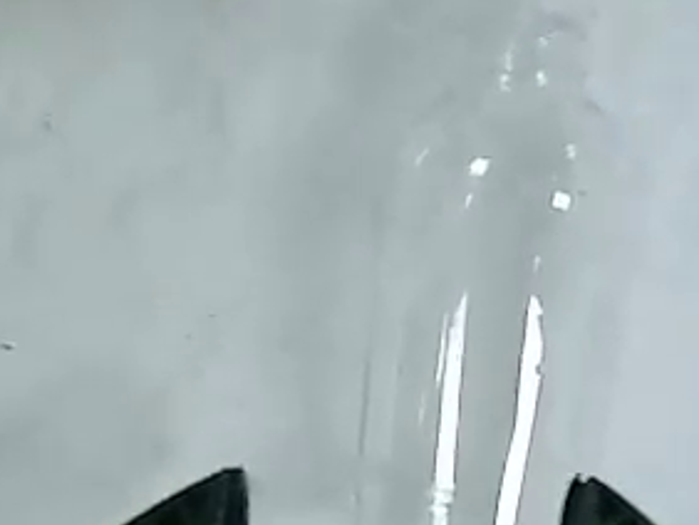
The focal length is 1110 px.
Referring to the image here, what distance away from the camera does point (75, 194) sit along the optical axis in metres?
0.202

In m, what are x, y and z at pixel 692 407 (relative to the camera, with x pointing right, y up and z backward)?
(0.064, -0.027, -0.209)

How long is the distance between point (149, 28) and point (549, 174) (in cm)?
7.4

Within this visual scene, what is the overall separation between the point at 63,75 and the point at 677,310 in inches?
4.62

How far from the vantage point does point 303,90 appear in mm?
200

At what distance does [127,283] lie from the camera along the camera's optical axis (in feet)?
0.674

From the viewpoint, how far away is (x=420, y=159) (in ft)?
0.659

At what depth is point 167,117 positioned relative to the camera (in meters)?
0.200

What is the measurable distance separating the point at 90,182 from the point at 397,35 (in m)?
0.060

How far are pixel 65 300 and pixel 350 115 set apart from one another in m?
0.062

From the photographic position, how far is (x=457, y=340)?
0.673 ft

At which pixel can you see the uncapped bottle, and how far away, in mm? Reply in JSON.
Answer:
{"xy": [487, 295], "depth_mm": 204}

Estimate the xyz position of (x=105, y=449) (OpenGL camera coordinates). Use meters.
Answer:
(-0.047, -0.036, -0.211)

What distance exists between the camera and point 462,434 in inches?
8.19

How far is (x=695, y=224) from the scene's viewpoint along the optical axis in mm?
203
